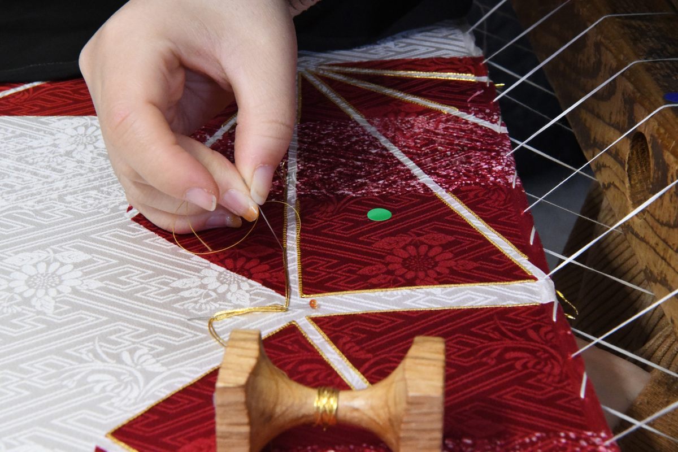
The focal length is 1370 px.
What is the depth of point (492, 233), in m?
0.482
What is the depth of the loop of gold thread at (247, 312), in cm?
45.4
